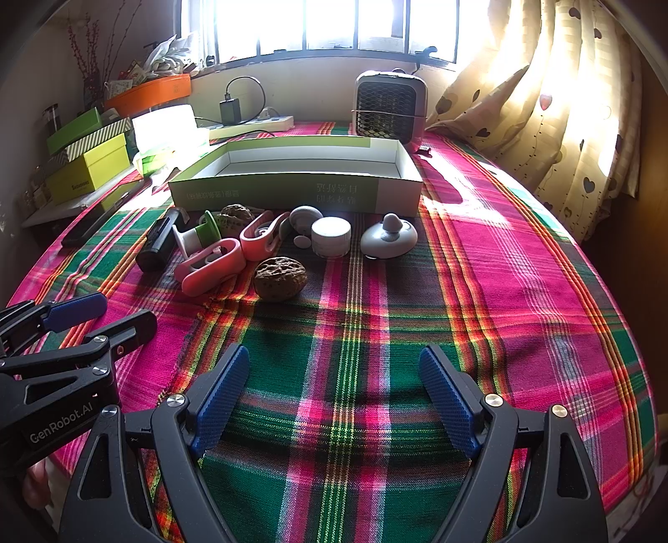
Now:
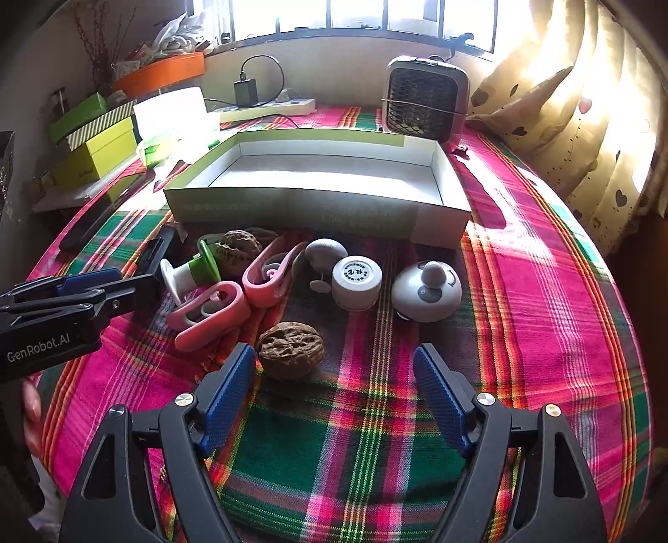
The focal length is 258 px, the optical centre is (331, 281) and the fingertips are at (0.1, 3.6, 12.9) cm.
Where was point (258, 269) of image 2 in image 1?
[252, 230]
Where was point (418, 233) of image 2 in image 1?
[380, 203]
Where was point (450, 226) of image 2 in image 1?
[407, 195]
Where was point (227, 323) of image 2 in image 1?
[226, 270]
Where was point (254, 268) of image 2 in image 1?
[249, 229]
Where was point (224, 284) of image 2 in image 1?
[225, 240]
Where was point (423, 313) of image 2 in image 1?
[386, 251]
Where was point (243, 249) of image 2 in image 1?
[240, 217]
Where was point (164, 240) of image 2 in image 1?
[171, 219]
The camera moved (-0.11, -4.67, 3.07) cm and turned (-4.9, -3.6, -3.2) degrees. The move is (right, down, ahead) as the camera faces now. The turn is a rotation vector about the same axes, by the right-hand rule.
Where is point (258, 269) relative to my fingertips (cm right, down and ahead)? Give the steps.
In image 1: (252, 230)
Lens distortion: small
With the camera's turn undone = (252, 230) rotated by (4.9, 3.6, 3.2) degrees = (272, 204)
Shift in y = 204 − 269 = -65 px
Pixels from centre = 204 − 281 = -77 px
Depth = (focal length × move down − pixels from centre × move ahead) ÷ shift = (258 × (-4.67) − (-77) × 3.07) ÷ (-65) = (-1204.86 − (-236.39)) ÷ (-65) = -968.47 ÷ (-65) = 14.9 cm
Right of the camera = (x − centre x) × depth ÷ focal length = (258 − 331) × 14.9 ÷ 258 = -4.2 cm
Down from the camera = (y − centre y) × depth ÷ focal length = (269 − 281) × 14.9 ÷ 258 = -0.7 cm
Offset = (right, down, depth) − fingertips = (-4.2, -0.7, 14.9) − (0.1, 3.6, 12.9) = (-4.3, -4.3, 2.0) cm
Between the fingers? no
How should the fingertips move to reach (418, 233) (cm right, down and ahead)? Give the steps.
In image 1: (380, 203)
Lens distortion: small
With the camera's turn undone = (380, 203) rotated by (4.9, 3.6, 3.2) degrees = (404, 180)
Shift in y = 180 − 233 = -53 px
Pixels from centre = 180 − 281 = -101 px
Depth = (focal length × move down − pixels from centre × move ahead) ÷ shift = (258 × (-4.67) − (-101) × 3.07) ÷ (-53) = (-1204.86 − (-310.07)) ÷ (-53) = -894.79 ÷ (-53) = 16.9 cm
Right of the camera ≈ 5.9 cm
Down from the camera ≈ -3.3 cm
Offset = (right, down, depth) − fingertips = (5.9, -3.3, 16.9) − (0.1, 3.6, 12.9) = (5.8, -6.9, 4.0) cm
Between the fingers? no
